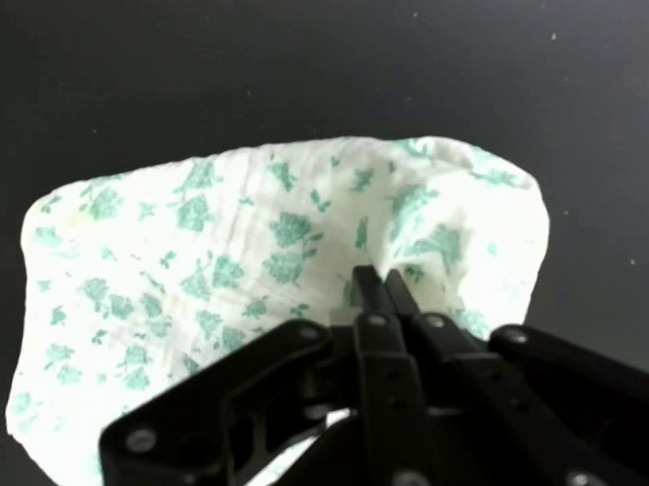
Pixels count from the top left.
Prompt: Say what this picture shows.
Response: A black robotic gripper is positioned over a white cloth with a green floral print on a dark surface.

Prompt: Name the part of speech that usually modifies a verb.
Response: Adverb

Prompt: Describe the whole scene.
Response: A white piece of fabric printed with green flowers and leaves lies on a dark surface dotted with a few light specks. A black mechanical gripper with visible screws reaches in from the bottom of the view, its fingertips over the fabric. The fabric looks wrinkled near the fingertips and toward the right side.

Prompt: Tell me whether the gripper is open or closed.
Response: Closed, or nearly so

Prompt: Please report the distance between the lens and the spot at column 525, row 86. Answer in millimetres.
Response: Around 192 mm

